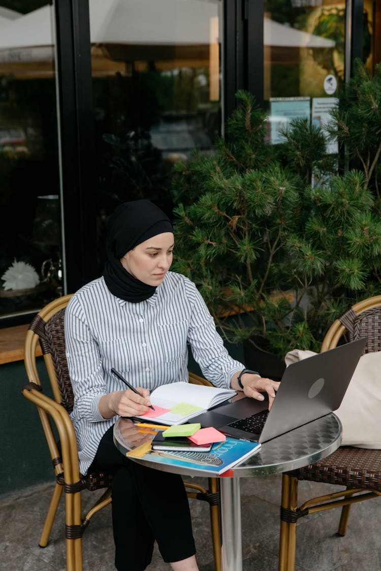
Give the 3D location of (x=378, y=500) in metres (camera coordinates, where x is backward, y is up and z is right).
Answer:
(-3.16, -0.96, 0.83)

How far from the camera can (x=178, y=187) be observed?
334cm

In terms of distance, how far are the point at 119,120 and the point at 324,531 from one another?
219 centimetres

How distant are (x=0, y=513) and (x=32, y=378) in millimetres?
907

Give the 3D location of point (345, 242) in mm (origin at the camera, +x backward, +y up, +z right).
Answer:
(-2744, 165, 597)

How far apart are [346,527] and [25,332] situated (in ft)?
5.55

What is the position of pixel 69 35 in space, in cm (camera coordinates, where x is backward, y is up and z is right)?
(-330, 116, -56)

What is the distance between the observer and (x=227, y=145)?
3342 mm

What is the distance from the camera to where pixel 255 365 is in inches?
133

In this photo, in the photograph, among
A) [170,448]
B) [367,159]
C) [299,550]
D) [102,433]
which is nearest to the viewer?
[170,448]

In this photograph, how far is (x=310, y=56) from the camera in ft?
14.5

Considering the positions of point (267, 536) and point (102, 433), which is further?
point (267, 536)

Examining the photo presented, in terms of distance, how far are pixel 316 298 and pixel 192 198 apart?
75 centimetres

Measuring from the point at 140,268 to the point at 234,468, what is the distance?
0.81 m

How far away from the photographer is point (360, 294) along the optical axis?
3182mm

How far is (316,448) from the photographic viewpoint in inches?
71.7

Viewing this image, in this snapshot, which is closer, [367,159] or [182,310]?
[182,310]

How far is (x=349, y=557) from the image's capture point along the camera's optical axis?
8.82ft

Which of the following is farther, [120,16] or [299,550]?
[120,16]

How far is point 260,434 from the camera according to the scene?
1.82 m

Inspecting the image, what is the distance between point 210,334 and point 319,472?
0.59 meters

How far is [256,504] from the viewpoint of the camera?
3090 mm

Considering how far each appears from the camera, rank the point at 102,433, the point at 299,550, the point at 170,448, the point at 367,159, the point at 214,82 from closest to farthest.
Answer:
the point at 170,448
the point at 102,433
the point at 299,550
the point at 367,159
the point at 214,82
